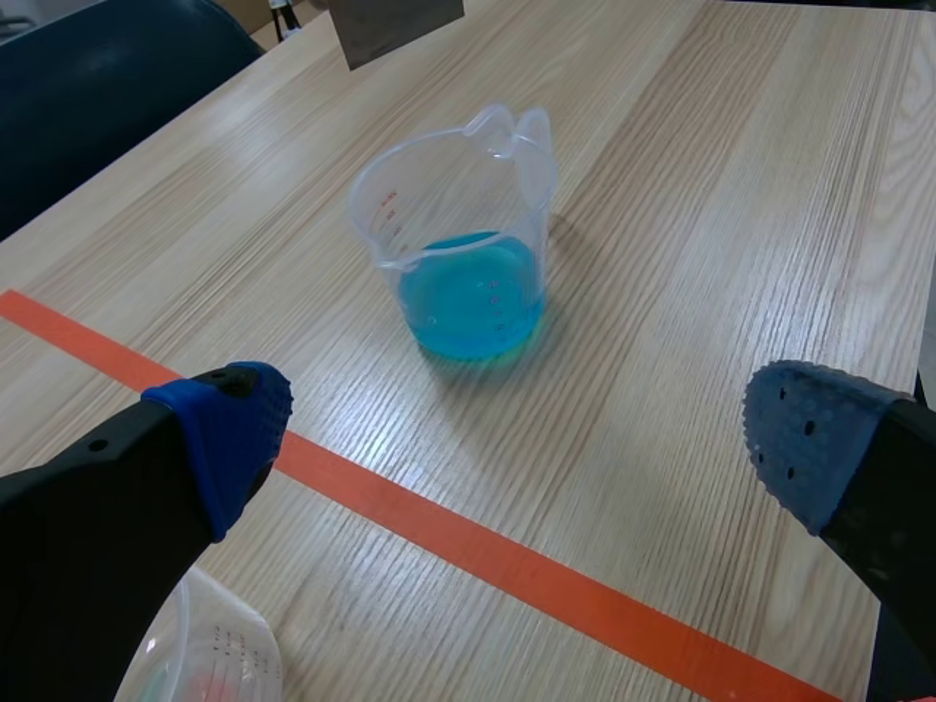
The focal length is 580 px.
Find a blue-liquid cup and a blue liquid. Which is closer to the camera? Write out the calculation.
Blue-liquid cup: at (449, 208), depth ≈ 31.2 cm
Blue liquid: at (473, 303), depth ≈ 26.0 cm
Comparison: 26.0 < 31.2
Answer: blue liquid
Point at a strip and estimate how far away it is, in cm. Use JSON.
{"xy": [683, 654], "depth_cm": 20.3}
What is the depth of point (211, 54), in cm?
59.4
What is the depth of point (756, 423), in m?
0.105
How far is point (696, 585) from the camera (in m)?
0.217
